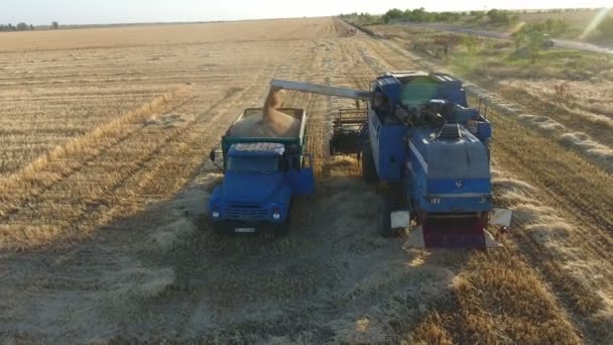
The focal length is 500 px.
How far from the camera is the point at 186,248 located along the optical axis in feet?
35.1

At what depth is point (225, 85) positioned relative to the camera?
1307 inches

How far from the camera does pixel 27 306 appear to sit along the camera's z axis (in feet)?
29.2

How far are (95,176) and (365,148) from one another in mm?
8358

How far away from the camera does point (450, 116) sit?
10.6 m

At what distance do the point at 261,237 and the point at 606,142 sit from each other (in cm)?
1303

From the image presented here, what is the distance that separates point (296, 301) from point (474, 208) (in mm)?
3586

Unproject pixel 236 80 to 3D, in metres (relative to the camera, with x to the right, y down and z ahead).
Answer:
(-4.98, -6.56, 35.22)

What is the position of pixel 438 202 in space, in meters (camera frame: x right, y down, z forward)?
(2.35, 0.53, 8.84)

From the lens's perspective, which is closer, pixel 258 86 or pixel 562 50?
pixel 258 86

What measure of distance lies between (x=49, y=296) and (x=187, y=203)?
430cm

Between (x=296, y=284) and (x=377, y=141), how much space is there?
13.4ft

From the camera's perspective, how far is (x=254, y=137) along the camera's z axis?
12.4 m

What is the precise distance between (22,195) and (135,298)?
7.07m

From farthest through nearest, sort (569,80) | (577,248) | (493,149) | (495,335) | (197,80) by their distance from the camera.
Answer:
(197,80) → (569,80) → (493,149) → (577,248) → (495,335)

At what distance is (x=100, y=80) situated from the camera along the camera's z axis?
36219 mm

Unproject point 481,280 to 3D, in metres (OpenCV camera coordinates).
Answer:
(3.16, 1.96, 8.95)

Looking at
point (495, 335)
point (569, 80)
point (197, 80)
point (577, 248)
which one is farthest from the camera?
point (197, 80)

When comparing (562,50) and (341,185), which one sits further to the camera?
(562,50)

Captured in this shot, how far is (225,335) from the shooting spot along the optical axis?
7953 millimetres

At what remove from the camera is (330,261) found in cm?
1005

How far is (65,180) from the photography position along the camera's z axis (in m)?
15.0

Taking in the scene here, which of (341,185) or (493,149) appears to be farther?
(493,149)
